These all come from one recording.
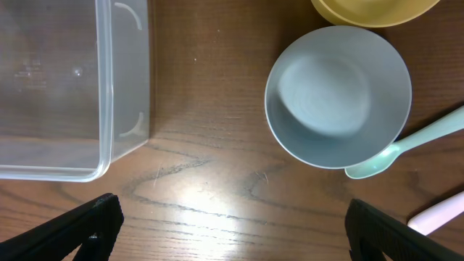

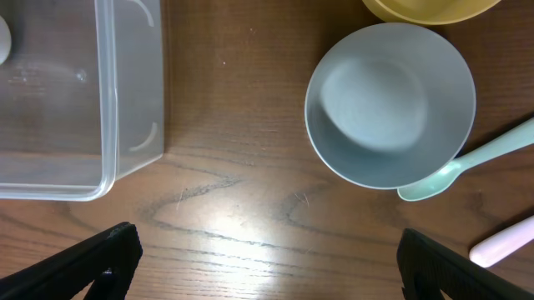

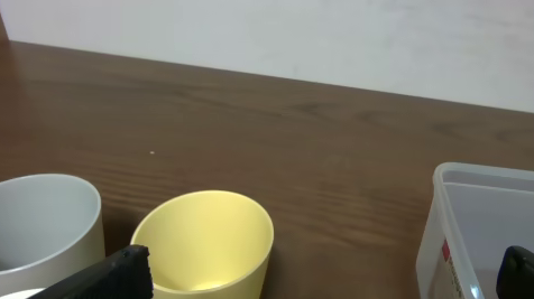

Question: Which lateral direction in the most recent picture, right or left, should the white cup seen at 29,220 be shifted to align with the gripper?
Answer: right

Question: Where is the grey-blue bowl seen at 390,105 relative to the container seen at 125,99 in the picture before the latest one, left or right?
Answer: right

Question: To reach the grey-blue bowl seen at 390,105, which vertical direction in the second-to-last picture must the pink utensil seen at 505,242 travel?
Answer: up

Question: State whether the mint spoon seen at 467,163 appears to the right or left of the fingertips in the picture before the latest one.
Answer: right

